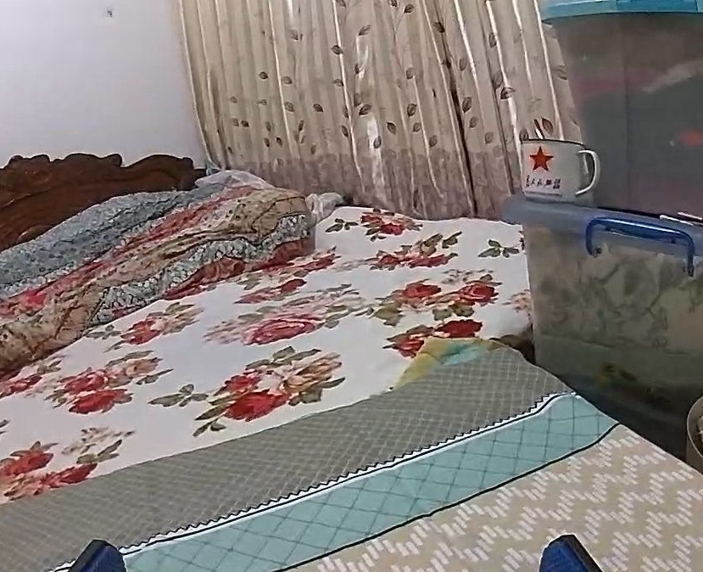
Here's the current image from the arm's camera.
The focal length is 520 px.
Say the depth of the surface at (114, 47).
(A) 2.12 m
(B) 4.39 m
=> (A) 2.12 m
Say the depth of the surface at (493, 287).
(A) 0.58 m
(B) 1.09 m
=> (B) 1.09 m
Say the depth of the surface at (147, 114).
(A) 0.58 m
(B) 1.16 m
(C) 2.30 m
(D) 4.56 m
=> (C) 2.30 m
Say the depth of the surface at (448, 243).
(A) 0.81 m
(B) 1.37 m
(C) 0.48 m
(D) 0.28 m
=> (B) 1.37 m
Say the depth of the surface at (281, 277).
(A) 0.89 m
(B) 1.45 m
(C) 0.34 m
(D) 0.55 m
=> (B) 1.45 m
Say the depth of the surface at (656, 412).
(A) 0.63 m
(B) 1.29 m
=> (A) 0.63 m
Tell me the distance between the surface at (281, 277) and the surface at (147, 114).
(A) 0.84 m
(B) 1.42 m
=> (B) 1.42 m
